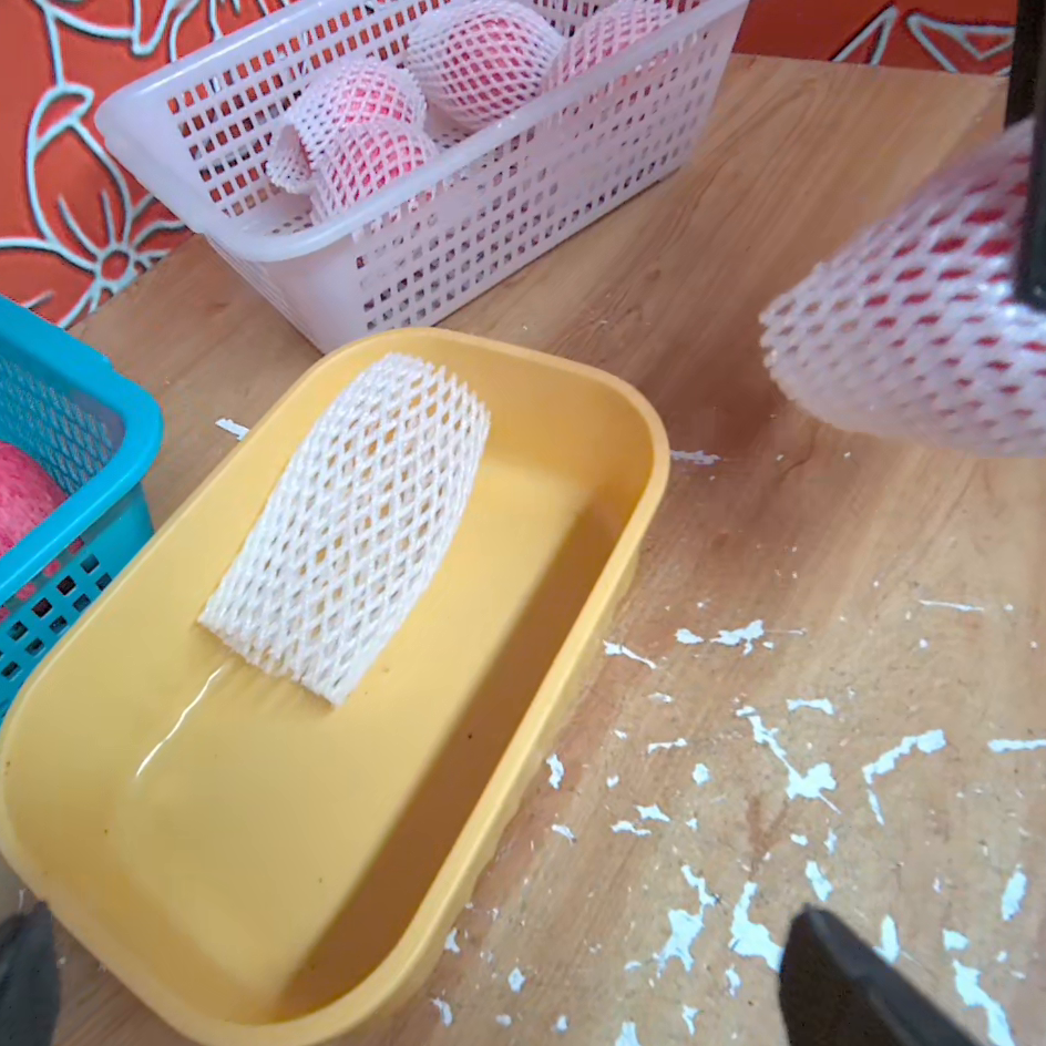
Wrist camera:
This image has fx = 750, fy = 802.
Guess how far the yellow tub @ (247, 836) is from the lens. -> 272 mm
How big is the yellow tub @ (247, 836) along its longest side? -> 244 mm
